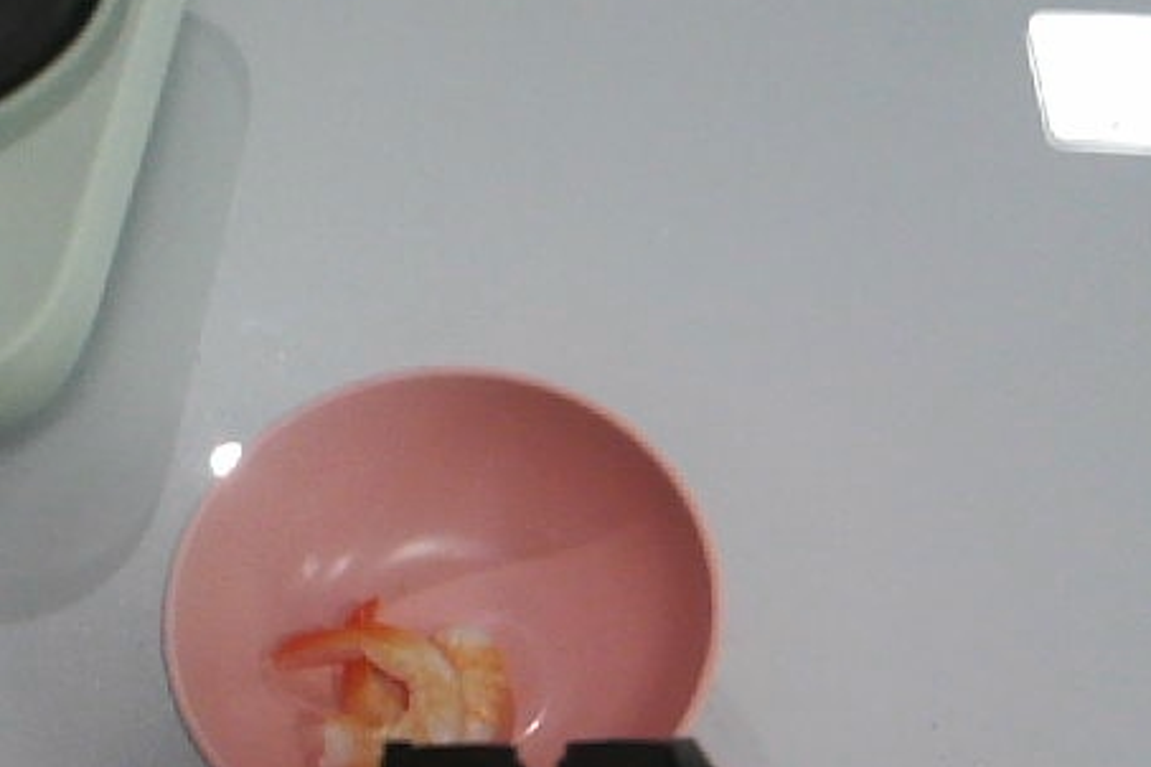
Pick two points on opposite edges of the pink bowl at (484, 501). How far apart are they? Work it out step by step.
Physical size ≈ 13.6 cm
Edge pixels: (165, 657), (705, 532)
Apparent size = √((705 − 165)² + (657 − 532)²) = 554 px
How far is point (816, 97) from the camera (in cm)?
47.6
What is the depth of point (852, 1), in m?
0.504
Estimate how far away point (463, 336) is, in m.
0.419
